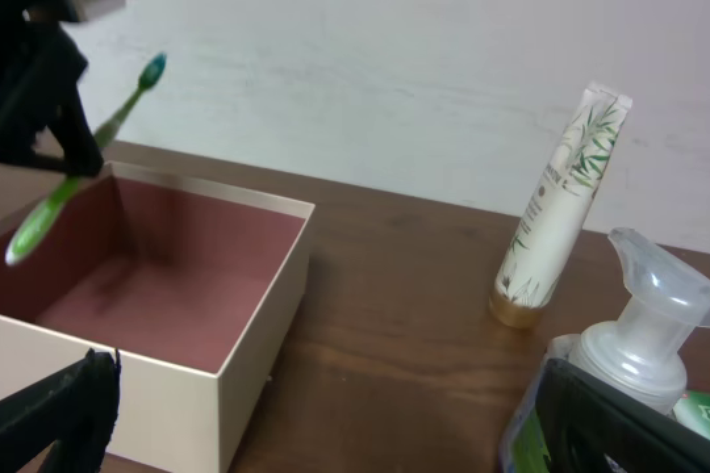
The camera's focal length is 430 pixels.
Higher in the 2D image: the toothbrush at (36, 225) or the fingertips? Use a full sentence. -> In the 2D image, the toothbrush at (36, 225) appears higher than the fingertips.
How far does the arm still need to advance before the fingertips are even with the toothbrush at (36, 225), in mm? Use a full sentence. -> The axial distance from the jaws to the toothbrush at (36, 225) is 167 mm.
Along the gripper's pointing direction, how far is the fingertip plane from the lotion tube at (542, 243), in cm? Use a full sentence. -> Looking down the gripper's axis, the fingertips are behind the lotion tube at (542, 243) by 23.2 cm.
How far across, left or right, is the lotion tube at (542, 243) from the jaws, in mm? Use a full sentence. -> Compared with the fingertips, the lotion tube at (542, 243) sits off to the side by 169 mm right.
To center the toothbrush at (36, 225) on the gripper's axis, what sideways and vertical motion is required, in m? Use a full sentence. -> To center the toothbrush at (36, 225) on the tool axis, the gripper moves 0.180 m left and 0.032 m down.
